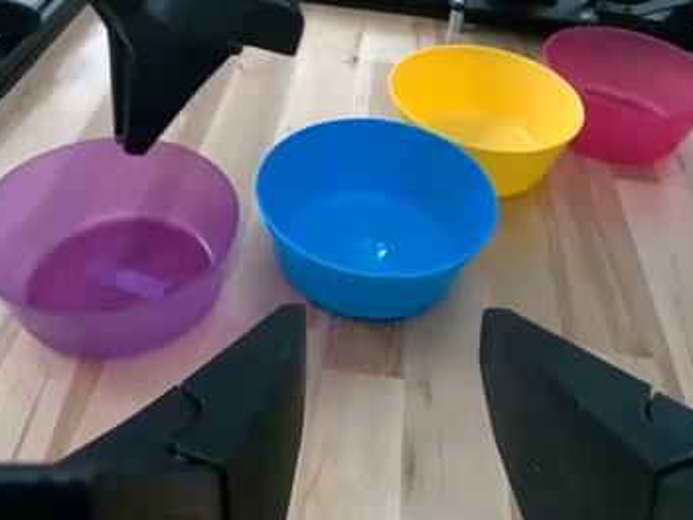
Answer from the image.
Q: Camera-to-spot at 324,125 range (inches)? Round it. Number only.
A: 14
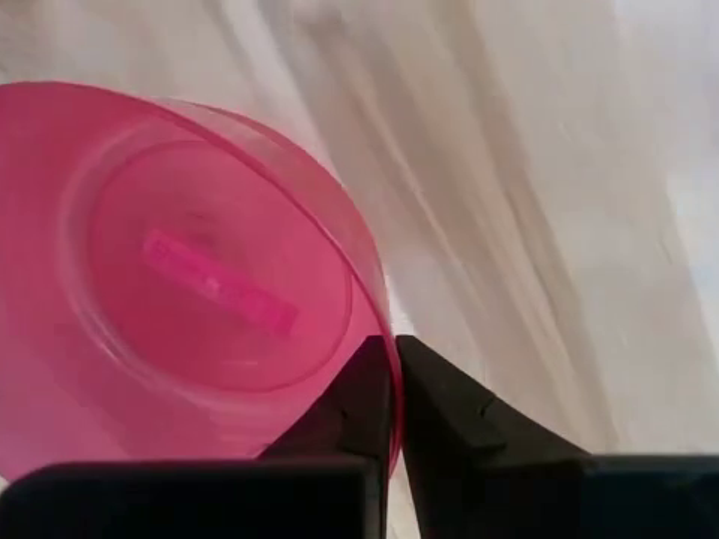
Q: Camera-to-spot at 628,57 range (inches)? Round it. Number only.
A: 6
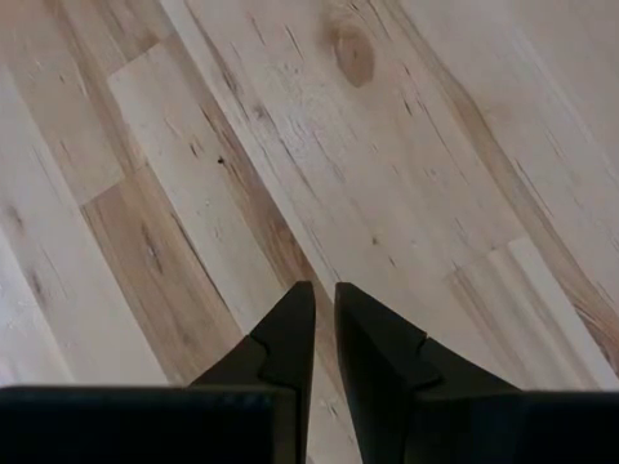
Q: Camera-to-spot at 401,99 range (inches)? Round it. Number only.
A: 8
